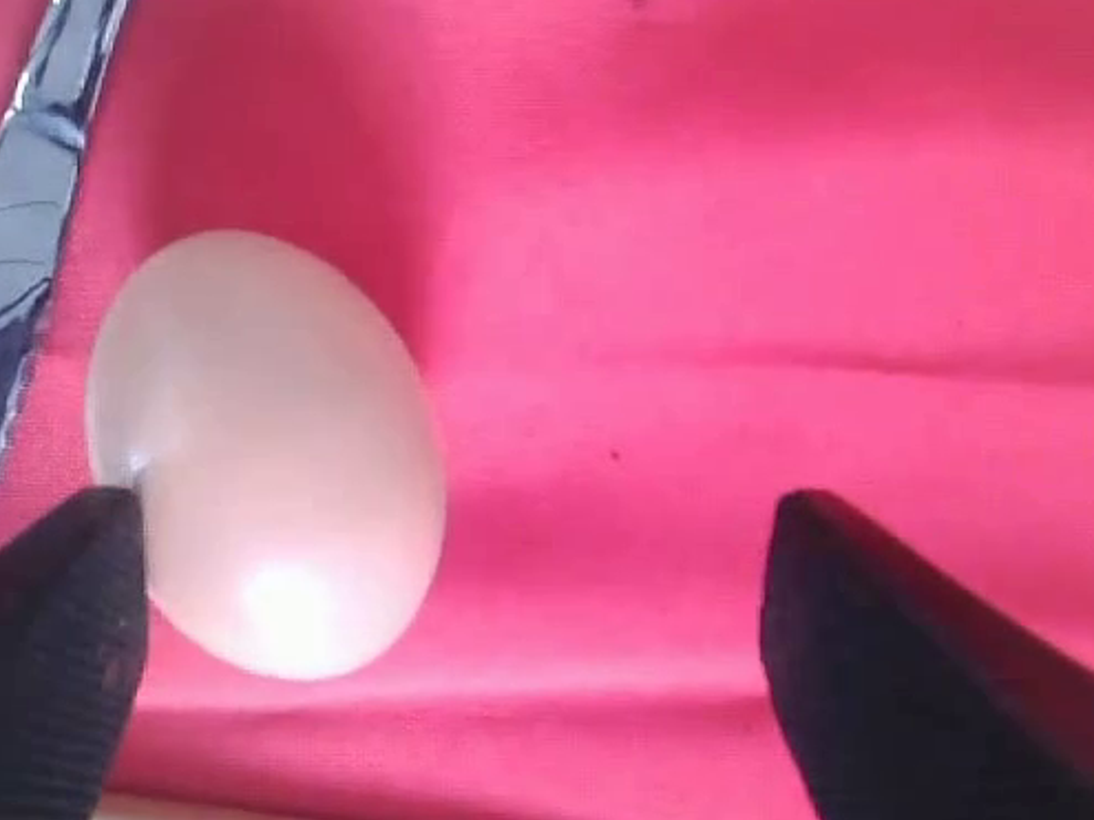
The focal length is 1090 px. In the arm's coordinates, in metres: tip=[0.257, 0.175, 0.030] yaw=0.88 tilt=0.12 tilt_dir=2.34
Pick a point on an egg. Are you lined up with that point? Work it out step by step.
Egg: pixel (266, 454)
Going straight down, the gripper lands at: (457, 476)
Error right in the picture ~ -0.023 m
Error up in the picture ~ 0.009 m
Picture right, in the arm's axes = (cos(yaw), sin(yaw)) = (cos(0.88), sin(0.88)) = (0.637, 0.771)
Picture up, in the arm's axes = (-sin(yaw), cos(yaw)) = (-0.771, 0.637)
Move = error right * picture right + error up * picture up = -0.023 * (0.637, 0.771) + 0.009 * (-0.771, 0.637) = (-0.022, -0.012) m
Target = tip + move = (0.257, 0.175) + (-0.022, -0.012) = (0.235, 0.163) m
Length of the move = sqrt((-0.022)**2 + (-0.012)**2) = 0.025 m
Lined up (within 0.02 m)? 0.025 >= 0.02, so no
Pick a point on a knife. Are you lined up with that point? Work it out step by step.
Knife: pixel (14, 242)
Going straight down, the gripper lands at: (457, 476)
Error right in the picture ~ -0.061 m
Error up in the picture ~ 0.027 m
Picture right, in the arm's axes = (cos(yaw), sin(yaw)) = (cos(0.88), sin(0.88)) = (0.637, 0.771)
Picture up, in the arm's axes = (-sin(yaw), cos(yaw)) = (-0.771, 0.637)
Move = error right * picture right + error up * picture up = -0.061 * (0.637, 0.771) + 0.027 * (-0.771, 0.637) = (-0.060, -0.030) m
Target = tip + move = (0.257, 0.175) + (-0.060, -0.030) = (0.197, 0.145) m
Length of the move = sqrt((-0.060)**2 + (-0.030)**2) = 0.067 m
Lined up (within 0.02 m)? 0.067 >= 0.02, so no
